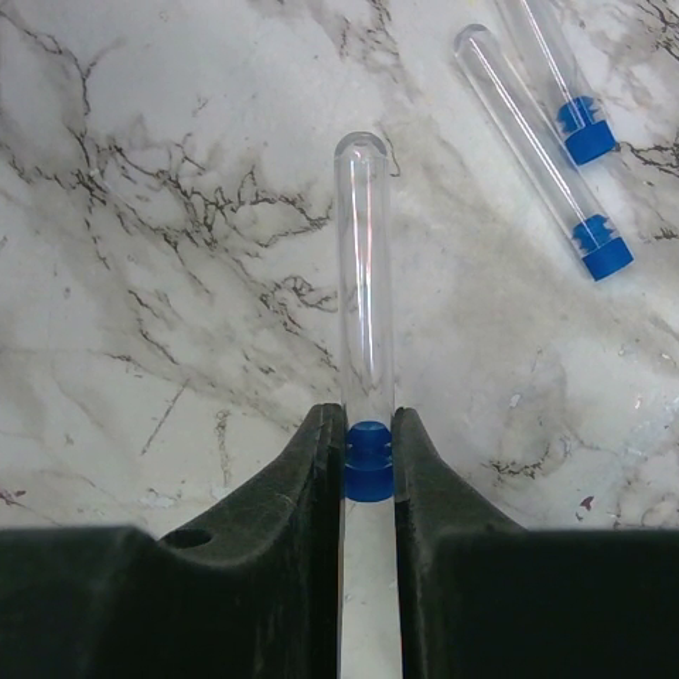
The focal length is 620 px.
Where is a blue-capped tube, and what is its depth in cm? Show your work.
Location: (562, 70)
Edge pixels: (530, 86), (577, 65)
Span in the image = sqrt((577 - 530)**2 + (86 - 65)**2) = 51 px
True span ~ 1.4 cm
Depth = focal length * true span / span in the image = 620 * 1.4 / 51 = 17.0 cm
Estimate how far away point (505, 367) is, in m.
0.19
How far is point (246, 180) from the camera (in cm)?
19.7
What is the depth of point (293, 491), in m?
0.09
